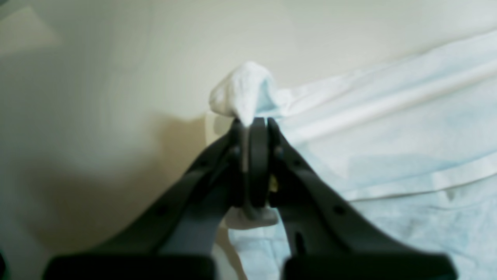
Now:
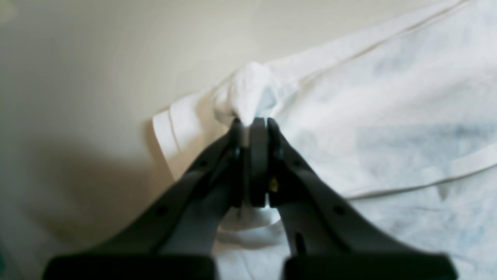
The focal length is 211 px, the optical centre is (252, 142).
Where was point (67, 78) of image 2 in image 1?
[117, 101]
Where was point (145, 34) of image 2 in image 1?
[191, 72]
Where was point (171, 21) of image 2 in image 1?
[215, 64]
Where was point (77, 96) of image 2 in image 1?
[123, 116]
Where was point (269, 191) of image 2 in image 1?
on the gripper
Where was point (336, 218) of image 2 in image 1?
on the gripper
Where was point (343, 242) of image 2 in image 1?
on the gripper
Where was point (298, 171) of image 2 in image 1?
on the gripper
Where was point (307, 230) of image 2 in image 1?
on the gripper
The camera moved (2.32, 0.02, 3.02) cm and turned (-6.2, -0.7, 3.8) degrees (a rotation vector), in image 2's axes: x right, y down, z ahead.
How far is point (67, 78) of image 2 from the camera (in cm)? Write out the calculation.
In image 1: (117, 101)
Lens distortion: small
Without the rotation = (117, 101) rotated by (6.2, 0.7, -3.8) degrees = (114, 86)
Disparity in x = 114 - 67 = 47 px
Pixels from centre = 114 - 252 = -138 px
Depth = (focal length × move right - pixels from centre × move ahead) / disparity = (211 × 2.32 - (-138) × 3.02) / 47 = (489.52 - (-416.76)) / 47 = 906.28 / 47 = 19.3 cm
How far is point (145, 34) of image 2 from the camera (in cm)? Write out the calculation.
In image 1: (191, 72)
Lens distortion: small
Without the rotation = (191, 72) rotated by (6.2, 0.7, -3.8) degrees = (186, 50)
Disparity in x = 186 - 145 = 41 px
Pixels from centre = 186 - 252 = -66 px
Depth = (focal length × move right - pixels from centre × move ahead) / disparity = (211 × 2.32 - (-66) × 3.02) / 41 = (489.52 - (-199.32)) / 41 = 688.84 / 41 = 16.8 cm
